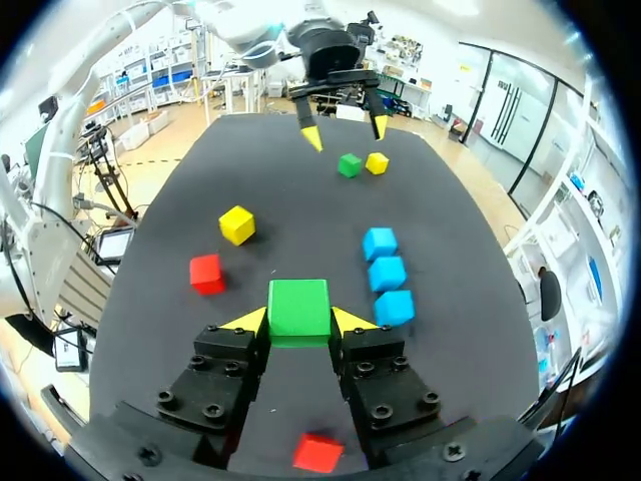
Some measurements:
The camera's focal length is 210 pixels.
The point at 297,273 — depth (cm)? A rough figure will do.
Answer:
Approximately 24 centimeters
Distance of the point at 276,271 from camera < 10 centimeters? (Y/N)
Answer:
N
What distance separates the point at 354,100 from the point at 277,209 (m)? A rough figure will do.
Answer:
Approximately 2.55 meters
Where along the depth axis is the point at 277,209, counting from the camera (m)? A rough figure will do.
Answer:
Approximately 0.30 meters
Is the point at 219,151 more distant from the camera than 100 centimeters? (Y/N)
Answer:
N
